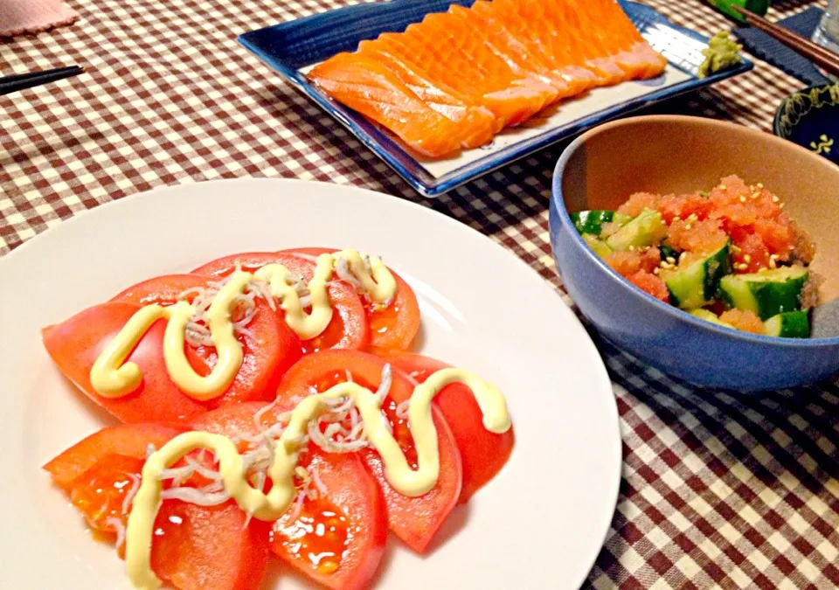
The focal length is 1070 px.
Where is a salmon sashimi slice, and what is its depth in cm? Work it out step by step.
Pixel: (468, 71)
Edge pixels: (384, 34), (540, 109)
Size in pixels = √((540 − 384)² + (109 − 34)²) = 173 px
Actual size ≈ 7.4 cm
Distance = focal length × actual size / size in pixels = 1070 × 7.4 / 173 = 45.8 cm
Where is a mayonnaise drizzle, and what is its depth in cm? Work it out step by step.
Pixel: (221, 326)
Edge pixels: (90, 378), (386, 268)
Size in pixels = √((386 − 90)² + (378 − 268)²) = 316 px
Actual size ≈ 9.2 cm
Distance = focal length × actual size / size in pixels = 1070 × 9.2 / 316 = 31.2 cm
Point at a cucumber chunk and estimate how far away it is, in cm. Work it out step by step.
Pixel: (766, 290)
Edge pixels: (723, 295), (803, 287)
Size in pixels = √((803 − 723)² + (295 − 287)²) = 80 px
Actual size ≈ 2.5 cm
Distance = focal length × actual size / size in pixels = 1070 × 2.5 / 80 = 33.4 cm
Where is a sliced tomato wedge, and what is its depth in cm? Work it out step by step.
Pixel: (150, 360)
Edge pixels: (44, 344), (294, 362)
Size in pixels = √((294 − 44)² + (362 − 344)²) = 251 px
Actual size ≈ 7.3 cm
Distance = focal length × actual size / size in pixels = 1070 × 7.3 / 251 = 31.1 cm
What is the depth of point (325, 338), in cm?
32.7
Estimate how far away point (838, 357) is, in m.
0.308
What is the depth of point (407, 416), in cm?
30.1
